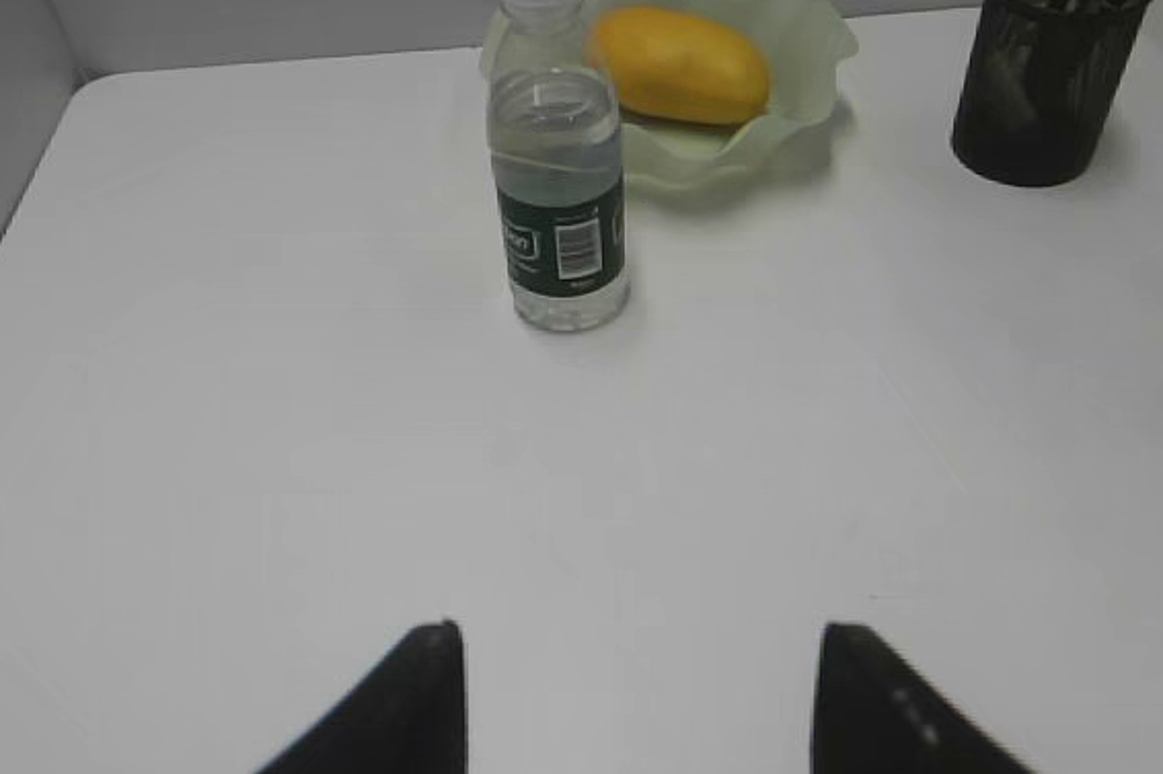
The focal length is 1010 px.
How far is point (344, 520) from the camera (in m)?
0.431
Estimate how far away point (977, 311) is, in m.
0.503
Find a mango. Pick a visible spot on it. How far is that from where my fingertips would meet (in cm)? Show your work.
Where the fingertips would meet: at (638, 723), depth ≈ 12.0 cm
Mango: at (681, 66), depth ≈ 58.0 cm
Forward = object depth − fingertip depth = 58.0 − 12.0 = 46.0 cm
Right of the fingertips ≈ 3.5 cm
Down from the fingertips ≈ -24.1 cm
Total distance = √(forward² + right² + down²) = √(46.0² + 3.5² + (-24.1)²) = 52.0 cm
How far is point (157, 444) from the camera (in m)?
0.461
